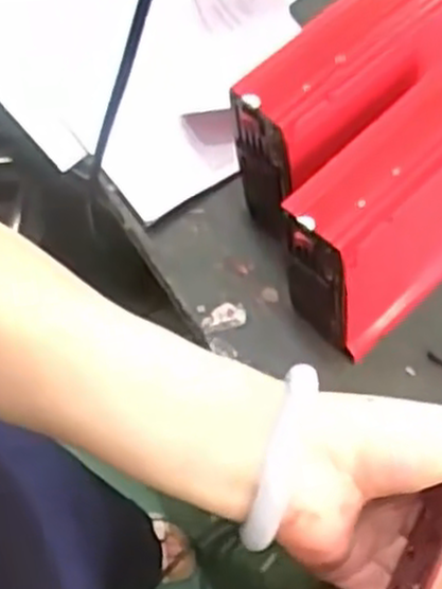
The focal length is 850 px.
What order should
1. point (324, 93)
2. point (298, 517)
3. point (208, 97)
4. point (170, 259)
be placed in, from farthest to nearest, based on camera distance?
point (208, 97) > point (170, 259) > point (324, 93) > point (298, 517)

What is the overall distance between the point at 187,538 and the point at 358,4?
2.957 ft

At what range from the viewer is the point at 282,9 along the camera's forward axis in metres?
0.737

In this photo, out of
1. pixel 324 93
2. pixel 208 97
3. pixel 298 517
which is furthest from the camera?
pixel 208 97

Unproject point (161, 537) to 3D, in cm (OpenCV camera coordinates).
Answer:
(-9.0, 36.7, 125.6)

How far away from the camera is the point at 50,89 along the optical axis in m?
0.793

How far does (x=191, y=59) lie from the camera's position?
745 millimetres

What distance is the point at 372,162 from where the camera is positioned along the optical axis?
559 mm

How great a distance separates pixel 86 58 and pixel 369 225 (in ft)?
1.248

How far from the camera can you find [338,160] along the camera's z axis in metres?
0.567

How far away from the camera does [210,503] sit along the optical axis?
317mm

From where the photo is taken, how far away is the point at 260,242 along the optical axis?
0.709 m

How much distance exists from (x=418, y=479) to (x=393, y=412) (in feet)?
0.090

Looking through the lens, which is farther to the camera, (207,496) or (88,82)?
(88,82)

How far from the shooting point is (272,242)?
27.65 inches

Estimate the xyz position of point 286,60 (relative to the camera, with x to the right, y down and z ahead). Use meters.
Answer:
(0.043, -0.153, 0.579)

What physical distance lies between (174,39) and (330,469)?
1.618 ft

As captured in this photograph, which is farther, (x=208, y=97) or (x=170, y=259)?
(x=208, y=97)

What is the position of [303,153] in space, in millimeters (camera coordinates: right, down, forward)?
(54, -92, 570)

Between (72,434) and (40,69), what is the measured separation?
0.537 metres

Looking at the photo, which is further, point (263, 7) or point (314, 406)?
point (263, 7)

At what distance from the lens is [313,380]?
332 millimetres
